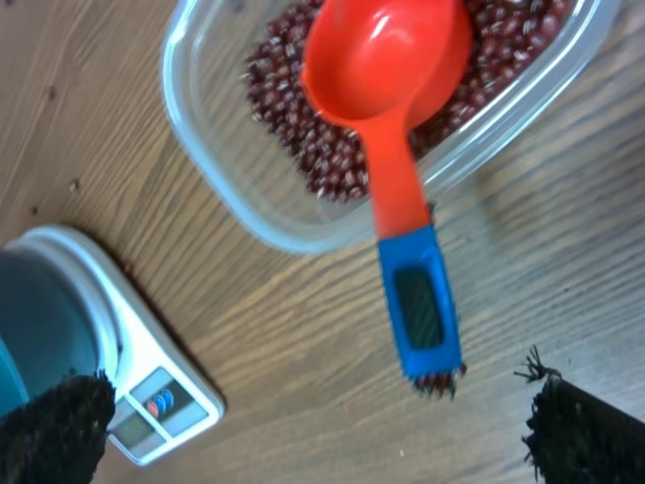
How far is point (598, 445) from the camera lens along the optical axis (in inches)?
2.99

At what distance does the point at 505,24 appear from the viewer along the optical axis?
15.3 centimetres

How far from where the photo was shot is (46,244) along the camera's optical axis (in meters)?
0.336

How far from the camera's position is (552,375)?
220mm

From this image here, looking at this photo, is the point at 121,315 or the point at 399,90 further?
the point at 121,315

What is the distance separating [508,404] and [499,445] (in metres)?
0.030

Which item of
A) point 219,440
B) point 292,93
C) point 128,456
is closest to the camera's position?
point 292,93

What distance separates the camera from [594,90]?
176 mm

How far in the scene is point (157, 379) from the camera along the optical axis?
34.3cm

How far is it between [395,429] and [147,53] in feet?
0.942

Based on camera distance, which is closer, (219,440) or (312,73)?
(312,73)

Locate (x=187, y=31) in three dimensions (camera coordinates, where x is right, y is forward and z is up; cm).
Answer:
(-5.3, 17.1, 8.3)

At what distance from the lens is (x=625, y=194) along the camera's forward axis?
182 mm

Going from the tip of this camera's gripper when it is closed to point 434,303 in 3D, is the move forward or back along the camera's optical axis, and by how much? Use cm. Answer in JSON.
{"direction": "forward", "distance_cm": 4.2}

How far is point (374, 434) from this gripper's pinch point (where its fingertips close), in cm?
21.6

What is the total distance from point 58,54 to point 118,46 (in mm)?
64

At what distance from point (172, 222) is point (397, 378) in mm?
187

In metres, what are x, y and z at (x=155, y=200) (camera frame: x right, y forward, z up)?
(-0.120, 0.313, 0.029)

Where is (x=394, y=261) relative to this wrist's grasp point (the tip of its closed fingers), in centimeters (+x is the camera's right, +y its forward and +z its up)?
(2.3, 4.9, 2.8)

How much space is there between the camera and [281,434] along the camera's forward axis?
0.330 meters

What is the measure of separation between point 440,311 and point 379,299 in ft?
0.389

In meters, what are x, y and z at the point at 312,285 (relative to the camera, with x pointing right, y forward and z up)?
(-0.006, 0.273, -0.027)

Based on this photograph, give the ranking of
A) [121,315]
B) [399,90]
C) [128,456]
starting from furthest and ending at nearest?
[128,456], [121,315], [399,90]

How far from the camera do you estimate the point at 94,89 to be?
30.6cm

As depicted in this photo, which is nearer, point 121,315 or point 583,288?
point 583,288

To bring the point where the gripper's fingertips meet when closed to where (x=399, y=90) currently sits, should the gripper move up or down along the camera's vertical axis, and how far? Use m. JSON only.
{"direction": "up", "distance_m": 0.094}

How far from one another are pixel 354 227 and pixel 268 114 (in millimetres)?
81
